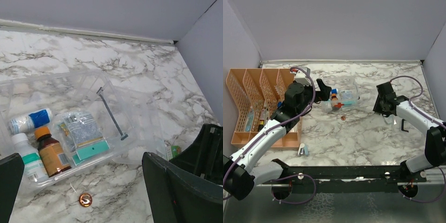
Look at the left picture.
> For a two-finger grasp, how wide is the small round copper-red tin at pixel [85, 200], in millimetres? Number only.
27
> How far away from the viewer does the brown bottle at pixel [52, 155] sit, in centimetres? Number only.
37
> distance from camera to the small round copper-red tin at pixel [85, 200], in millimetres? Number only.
402
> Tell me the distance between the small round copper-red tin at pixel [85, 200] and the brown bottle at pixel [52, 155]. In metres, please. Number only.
0.11
